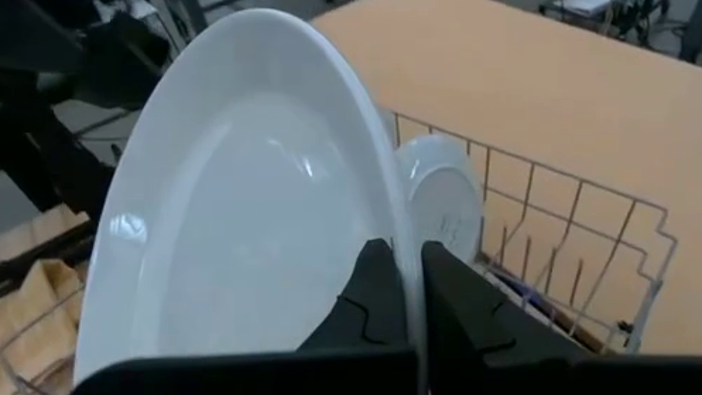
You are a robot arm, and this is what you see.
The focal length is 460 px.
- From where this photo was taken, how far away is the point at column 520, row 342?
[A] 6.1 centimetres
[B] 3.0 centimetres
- [A] 6.1 centimetres
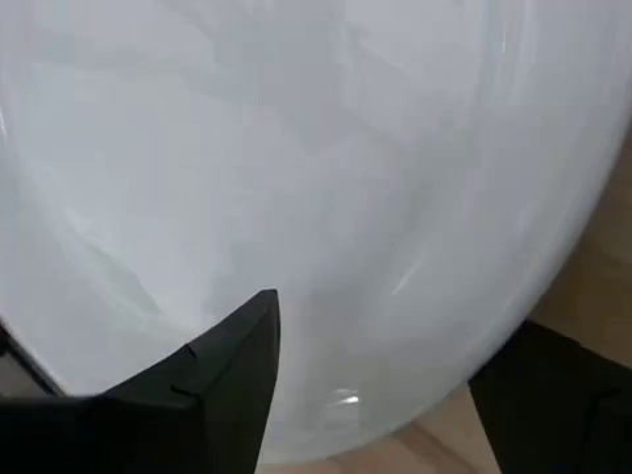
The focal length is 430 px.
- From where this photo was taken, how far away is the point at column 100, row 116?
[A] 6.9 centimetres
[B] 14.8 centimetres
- [B] 14.8 centimetres
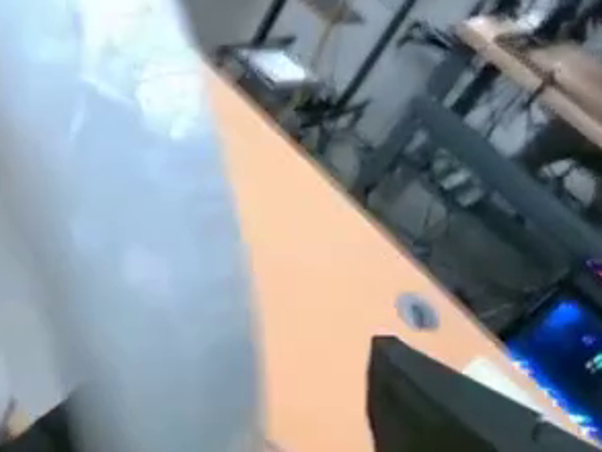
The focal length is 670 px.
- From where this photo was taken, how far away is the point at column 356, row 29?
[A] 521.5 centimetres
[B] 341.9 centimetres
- [B] 341.9 centimetres
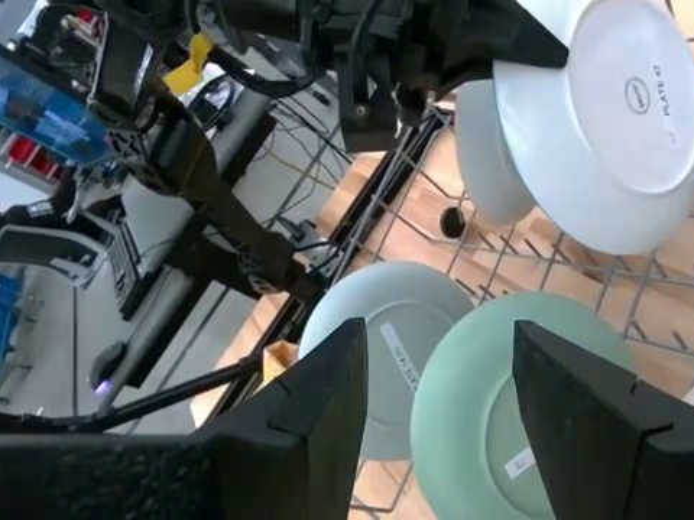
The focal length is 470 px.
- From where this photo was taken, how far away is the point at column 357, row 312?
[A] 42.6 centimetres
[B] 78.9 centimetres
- [A] 42.6 centimetres
